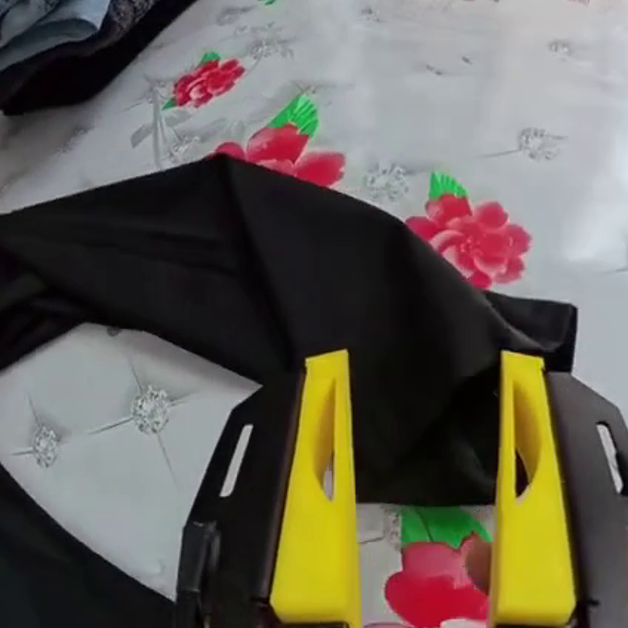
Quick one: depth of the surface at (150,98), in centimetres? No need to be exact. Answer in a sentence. The camera sees the surface at (150,98) at a depth of 41 cm.
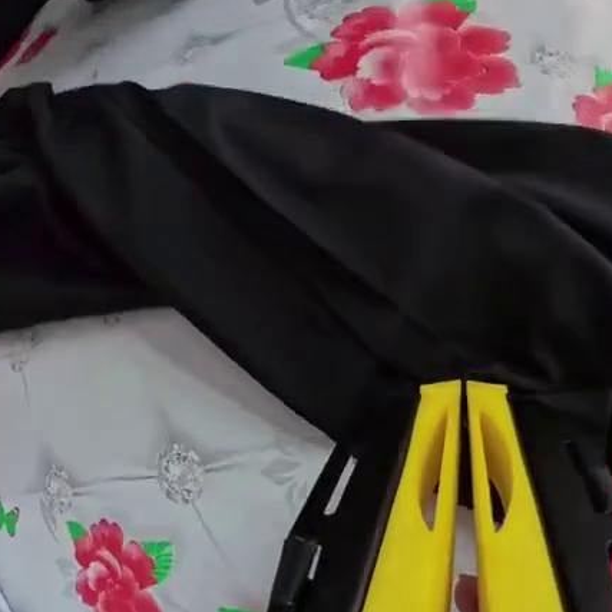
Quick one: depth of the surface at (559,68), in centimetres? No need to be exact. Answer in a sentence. The camera sees the surface at (559,68) at a depth of 23 cm.
